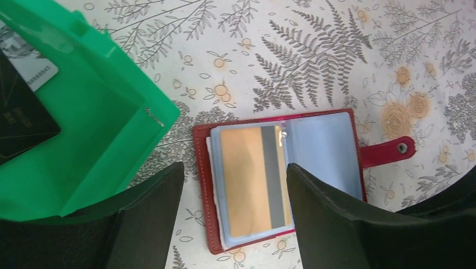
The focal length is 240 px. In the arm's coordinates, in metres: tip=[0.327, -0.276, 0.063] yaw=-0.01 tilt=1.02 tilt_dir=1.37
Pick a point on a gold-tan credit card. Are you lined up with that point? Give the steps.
Gold-tan credit card: at (247, 179)
Spot straight below the gripper: (220, 166)
Offset right in the picture ~ 0.022 m
Offset up in the picture ~ -0.010 m
Picture right, in the arm's axes = (cos(yaw), sin(yaw)) = (cos(-0.01), sin(-0.01)) = (1.000, -0.010)
Picture up, in the arm's axes = (-sin(yaw), cos(yaw)) = (0.010, 1.000)
Move = offset right * picture right + offset up * picture up = 0.022 * (1.000, -0.010) + (-0.010) * (0.010, 1.000) = (0.022, -0.010) m
Goal = tip + move = (0.327, -0.276) + (0.022, -0.010) = (0.349, -0.286) m
Distance to move = sqrt(0.022**2 + (-0.010)**2) = 0.024 m
Lined up (within 0.02 m)? 0.024 >= 0.02, so no
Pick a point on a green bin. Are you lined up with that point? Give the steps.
Green bin: at (106, 134)
Spot straight below the gripper: (220, 166)
Offset right in the picture ~ -0.084 m
Offset up in the picture ~ 0.024 m
Picture right, in the arm's axes = (cos(yaw), sin(yaw)) = (cos(-0.01), sin(-0.01)) = (1.000, -0.010)
Picture up, in the arm's axes = (-sin(yaw), cos(yaw)) = (0.010, 1.000)
Move = offset right * picture right + offset up * picture up = -0.084 * (1.000, -0.010) + 0.024 * (0.010, 1.000) = (-0.084, 0.025) m
Goal = tip + move = (0.327, -0.276) + (-0.084, 0.025) = (0.243, -0.251) m
Distance to move = sqrt((-0.084)**2 + 0.025**2) = 0.088 m
Lined up (within 0.02 m)? 0.088 >= 0.02, so no
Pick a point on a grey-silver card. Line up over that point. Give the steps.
Grey-silver card: at (35, 70)
Spot straight below the gripper: (220, 166)
Offset right in the picture ~ -0.132 m
Offset up in the picture ~ 0.067 m
Picture right, in the arm's axes = (cos(yaw), sin(yaw)) = (cos(-0.01), sin(-0.01)) = (1.000, -0.010)
Picture up, in the arm's axes = (-sin(yaw), cos(yaw)) = (0.010, 1.000)
Move = offset right * picture right + offset up * picture up = -0.132 * (1.000, -0.010) + 0.067 * (0.010, 1.000) = (-0.131, 0.068) m
Goal = tip + move = (0.327, -0.276) + (-0.131, 0.068) = (0.196, -0.208) m
Distance to move = sqrt((-0.131)**2 + 0.068**2) = 0.148 m
Already lined up (within 0.02 m)? 0.148 >= 0.02, so no
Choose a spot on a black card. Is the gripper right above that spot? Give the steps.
Black card: at (22, 117)
Spot straight below the gripper: (220, 166)
Offset right in the picture ~ -0.135 m
Offset up in the picture ~ 0.033 m
Picture right, in the arm's axes = (cos(yaw), sin(yaw)) = (cos(-0.01), sin(-0.01)) = (1.000, -0.010)
Picture up, in the arm's axes = (-sin(yaw), cos(yaw)) = (0.010, 1.000)
Move = offset right * picture right + offset up * picture up = -0.135 * (1.000, -0.010) + 0.033 * (0.010, 1.000) = (-0.135, 0.034) m
Goal = tip + move = (0.327, -0.276) + (-0.135, 0.034) = (0.192, -0.242) m
Distance to move = sqrt((-0.135)**2 + 0.034**2) = 0.139 m
Lined up (within 0.02 m)? 0.139 >= 0.02, so no
